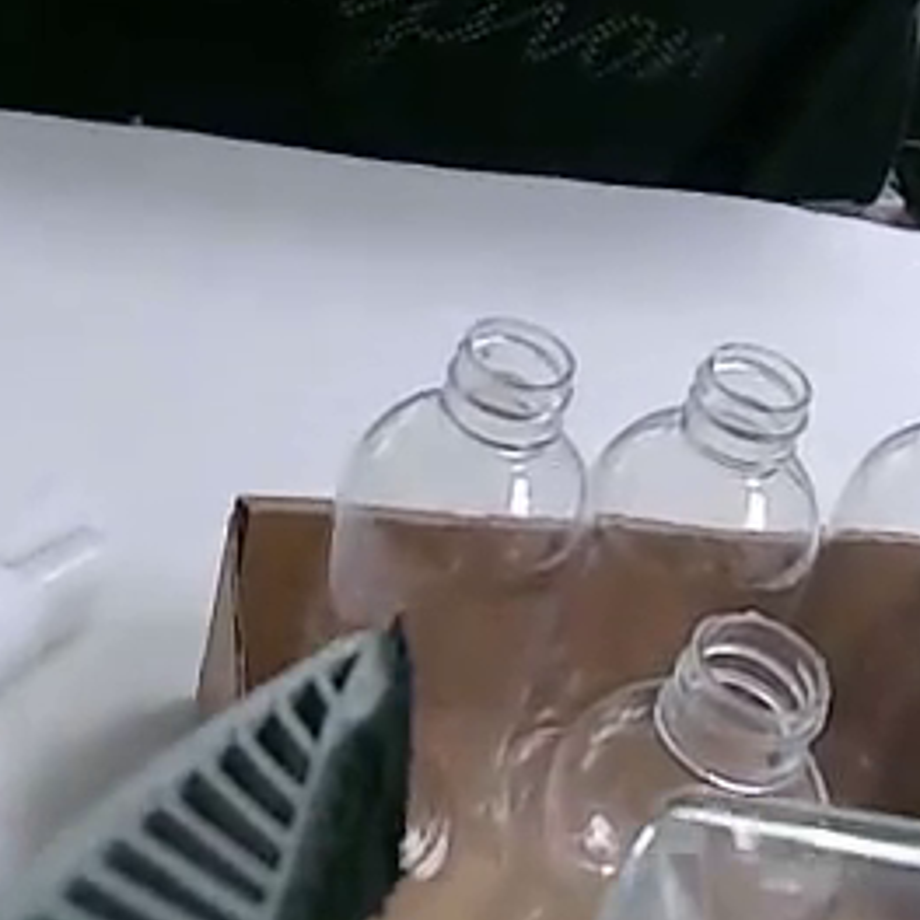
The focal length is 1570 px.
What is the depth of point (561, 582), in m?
0.273
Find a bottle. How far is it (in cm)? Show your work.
Location: (460, 505)
Edges: (331, 553), (550, 626)
Span in pixels = √((550 - 331)² + (626 - 553)²) = 231 px
Real span ≈ 4.1 cm
Distance from the camera = focal length × real span / span in pixels = 1570 × 4.1 / 231 = 27.9 cm
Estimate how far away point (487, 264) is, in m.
0.482
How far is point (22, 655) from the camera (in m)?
0.310
